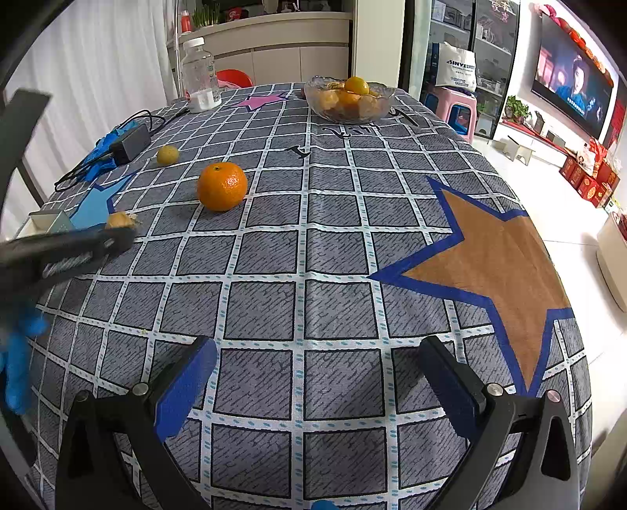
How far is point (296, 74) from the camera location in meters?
1.10

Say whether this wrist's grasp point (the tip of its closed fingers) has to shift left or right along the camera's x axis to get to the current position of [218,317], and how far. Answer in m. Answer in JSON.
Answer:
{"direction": "left", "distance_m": 0.053}

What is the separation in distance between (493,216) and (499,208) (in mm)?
17

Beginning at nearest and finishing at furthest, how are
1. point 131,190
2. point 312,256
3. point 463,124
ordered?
point 312,256, point 131,190, point 463,124

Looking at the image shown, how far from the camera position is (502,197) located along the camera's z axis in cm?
16.8

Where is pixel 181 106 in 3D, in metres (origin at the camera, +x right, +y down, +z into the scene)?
(-0.315, -0.378, 0.407)

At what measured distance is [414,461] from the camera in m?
0.08

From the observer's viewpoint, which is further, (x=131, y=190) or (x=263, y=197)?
(x=131, y=190)

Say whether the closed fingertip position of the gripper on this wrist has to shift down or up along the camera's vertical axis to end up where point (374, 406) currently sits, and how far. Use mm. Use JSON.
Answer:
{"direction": "down", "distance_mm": 25}

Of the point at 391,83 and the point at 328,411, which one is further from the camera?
the point at 391,83

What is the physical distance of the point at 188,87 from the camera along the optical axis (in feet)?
1.02

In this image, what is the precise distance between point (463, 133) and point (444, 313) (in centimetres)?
177.2

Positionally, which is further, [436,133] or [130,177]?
[436,133]

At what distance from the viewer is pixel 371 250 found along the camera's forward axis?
0.14m

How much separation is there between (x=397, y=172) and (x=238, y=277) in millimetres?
163

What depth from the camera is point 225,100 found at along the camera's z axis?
389 mm

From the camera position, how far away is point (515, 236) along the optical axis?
0.472ft

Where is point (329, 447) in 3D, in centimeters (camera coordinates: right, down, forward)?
(0.6, 7.7, 8.3)

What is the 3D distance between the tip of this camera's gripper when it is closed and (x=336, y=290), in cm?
2.6

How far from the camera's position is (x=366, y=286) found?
0.13 m

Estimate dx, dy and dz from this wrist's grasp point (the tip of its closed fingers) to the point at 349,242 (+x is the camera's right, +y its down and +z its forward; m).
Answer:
(0.020, -0.052, 0.020)

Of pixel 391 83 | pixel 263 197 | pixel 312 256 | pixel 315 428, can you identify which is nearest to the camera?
pixel 315 428

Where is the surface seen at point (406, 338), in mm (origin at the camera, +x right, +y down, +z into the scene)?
(46, 35, 113)

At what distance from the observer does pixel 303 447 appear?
0.08 metres

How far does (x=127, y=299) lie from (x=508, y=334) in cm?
24.1

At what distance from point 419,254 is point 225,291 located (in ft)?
0.39

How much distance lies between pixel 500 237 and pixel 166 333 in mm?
235
